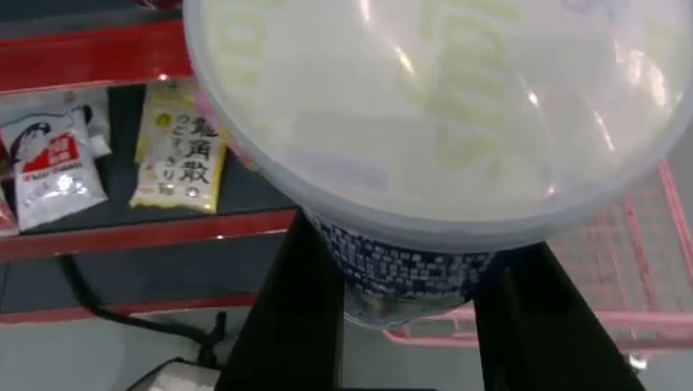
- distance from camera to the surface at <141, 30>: 29.6 cm
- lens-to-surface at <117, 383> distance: 113.2 cm
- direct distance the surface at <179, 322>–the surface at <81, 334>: 24.5 cm
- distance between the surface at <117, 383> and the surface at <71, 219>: 58.4 cm
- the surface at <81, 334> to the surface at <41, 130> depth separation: 43.4 cm
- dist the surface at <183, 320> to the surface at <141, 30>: 98.6 cm
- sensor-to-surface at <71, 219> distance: 73.5 cm
